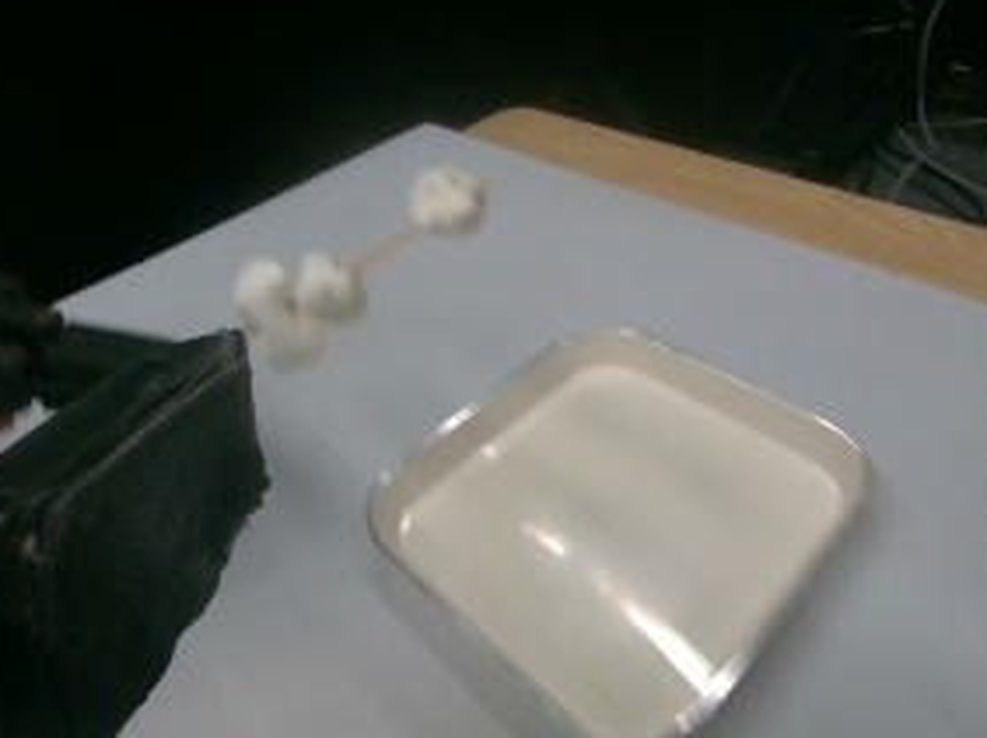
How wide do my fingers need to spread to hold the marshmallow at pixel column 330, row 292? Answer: around 17 millimetres
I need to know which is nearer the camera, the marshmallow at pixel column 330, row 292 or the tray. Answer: the marshmallow
